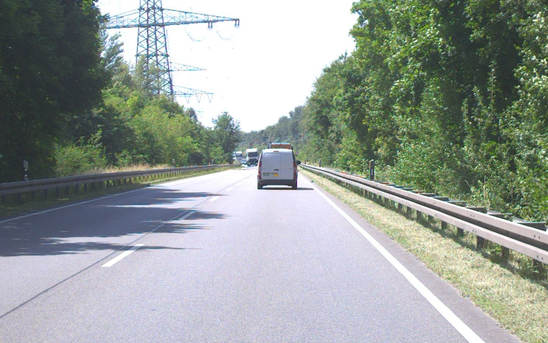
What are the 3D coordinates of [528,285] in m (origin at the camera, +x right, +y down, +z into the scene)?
(2.65, 1.18, 13.06)

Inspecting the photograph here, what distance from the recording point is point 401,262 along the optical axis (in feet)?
57.2

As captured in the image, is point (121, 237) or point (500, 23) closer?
point (121, 237)

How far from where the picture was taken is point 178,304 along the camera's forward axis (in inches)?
498

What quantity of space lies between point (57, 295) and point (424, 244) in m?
7.82

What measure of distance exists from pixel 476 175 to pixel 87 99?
645 inches

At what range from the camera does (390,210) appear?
30.4 meters

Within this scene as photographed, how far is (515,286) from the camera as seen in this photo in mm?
13161

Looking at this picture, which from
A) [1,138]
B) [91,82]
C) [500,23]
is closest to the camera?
[500,23]

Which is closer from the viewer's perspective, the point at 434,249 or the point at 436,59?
the point at 434,249

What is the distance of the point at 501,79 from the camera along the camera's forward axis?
34.3 meters

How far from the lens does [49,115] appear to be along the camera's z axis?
45.5m

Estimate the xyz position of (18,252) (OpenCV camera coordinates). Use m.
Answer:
(-3.87, 1.21, 19.10)

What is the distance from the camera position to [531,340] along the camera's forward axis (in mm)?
10027

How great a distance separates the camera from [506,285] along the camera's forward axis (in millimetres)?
13248

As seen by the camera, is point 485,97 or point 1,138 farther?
point 1,138

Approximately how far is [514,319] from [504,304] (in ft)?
3.78

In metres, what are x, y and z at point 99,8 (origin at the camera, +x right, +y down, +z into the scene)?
(-6.26, -5.82, 45.27)

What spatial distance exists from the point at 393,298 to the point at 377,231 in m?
11.1

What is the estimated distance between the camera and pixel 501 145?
33.9 metres

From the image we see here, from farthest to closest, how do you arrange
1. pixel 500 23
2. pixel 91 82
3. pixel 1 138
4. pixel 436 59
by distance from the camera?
1. pixel 91 82
2. pixel 1 138
3. pixel 436 59
4. pixel 500 23

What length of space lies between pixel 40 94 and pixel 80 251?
26.6 meters

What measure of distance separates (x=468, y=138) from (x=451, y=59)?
5177 mm
